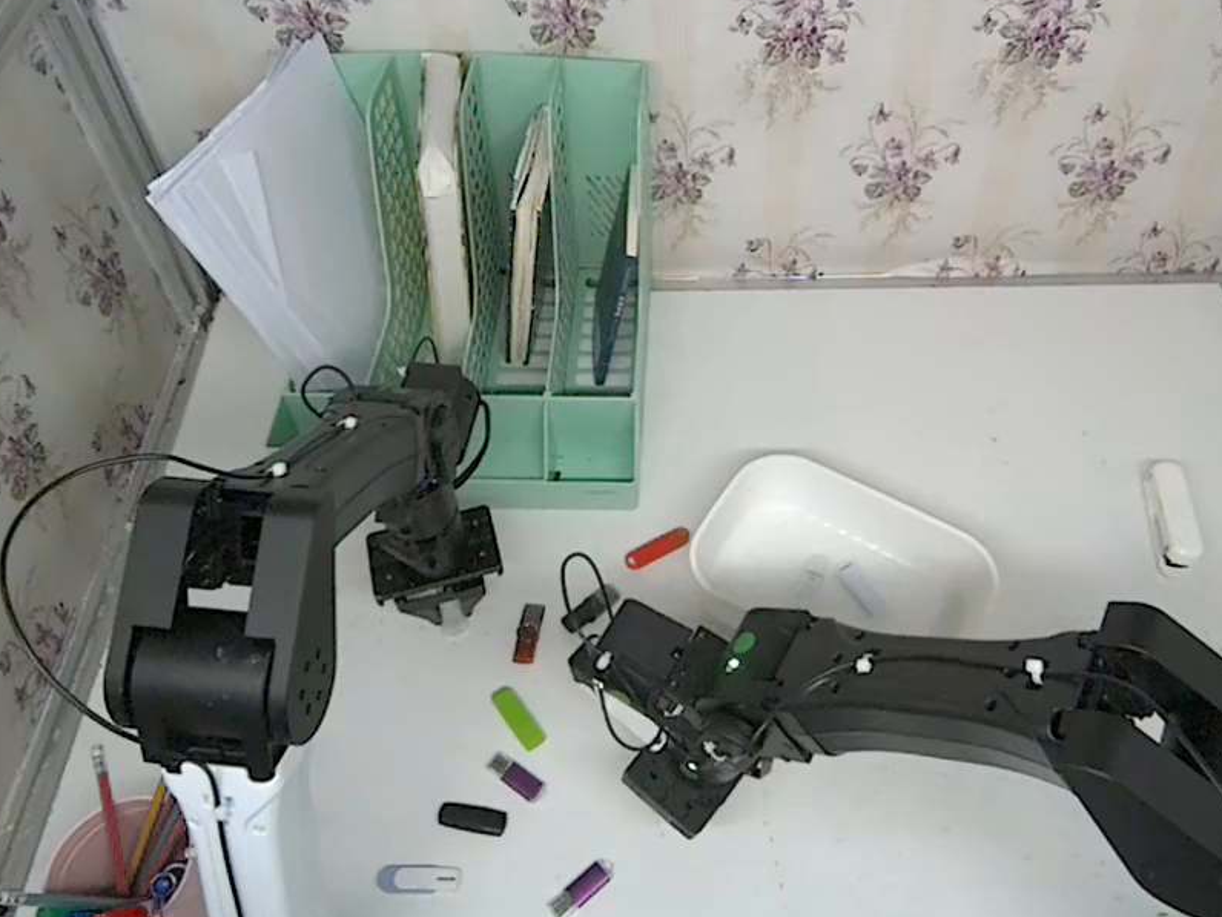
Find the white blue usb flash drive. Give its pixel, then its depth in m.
(858, 581), 0.994 m
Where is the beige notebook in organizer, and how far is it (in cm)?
(524, 251), 103.2 cm
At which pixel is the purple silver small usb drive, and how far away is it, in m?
(519, 777), 0.885 m
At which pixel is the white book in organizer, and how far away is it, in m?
(442, 251), 1.000 m
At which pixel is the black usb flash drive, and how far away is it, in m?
(490, 822), 0.862 m
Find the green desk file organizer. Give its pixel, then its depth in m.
(507, 248), 1.028 m
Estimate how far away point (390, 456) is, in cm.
70.8
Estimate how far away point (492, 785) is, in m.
0.89
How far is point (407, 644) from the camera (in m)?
0.96
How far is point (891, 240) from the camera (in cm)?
124.6
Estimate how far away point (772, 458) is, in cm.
100.5
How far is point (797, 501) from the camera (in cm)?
100.9
